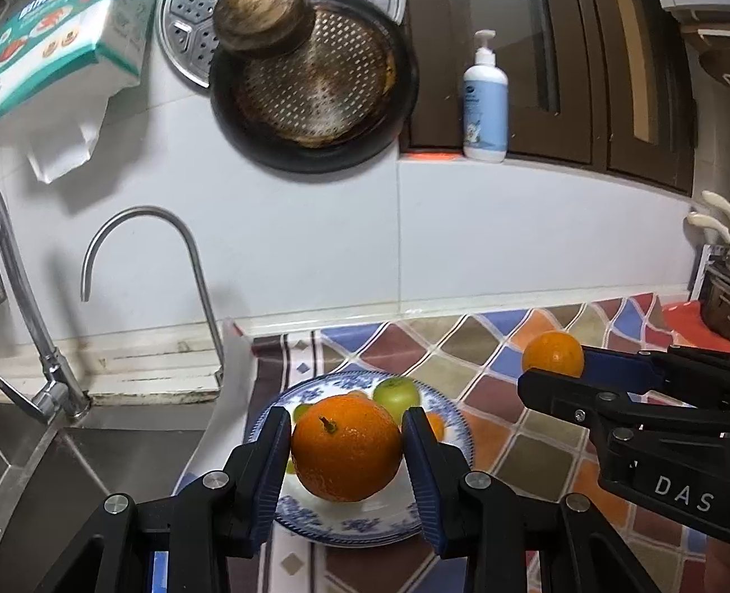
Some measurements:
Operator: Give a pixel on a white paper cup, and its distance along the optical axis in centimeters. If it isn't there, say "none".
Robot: none
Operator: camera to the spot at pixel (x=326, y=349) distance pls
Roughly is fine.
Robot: Approximately 44 cm.
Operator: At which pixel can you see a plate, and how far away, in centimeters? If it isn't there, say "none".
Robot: (x=350, y=529), 22 cm
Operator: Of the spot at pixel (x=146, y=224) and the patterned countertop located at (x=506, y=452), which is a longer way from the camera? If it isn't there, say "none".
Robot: The spot at pixel (x=146, y=224).
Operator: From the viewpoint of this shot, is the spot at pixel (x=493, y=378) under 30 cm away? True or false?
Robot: False.
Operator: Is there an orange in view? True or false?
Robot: True.
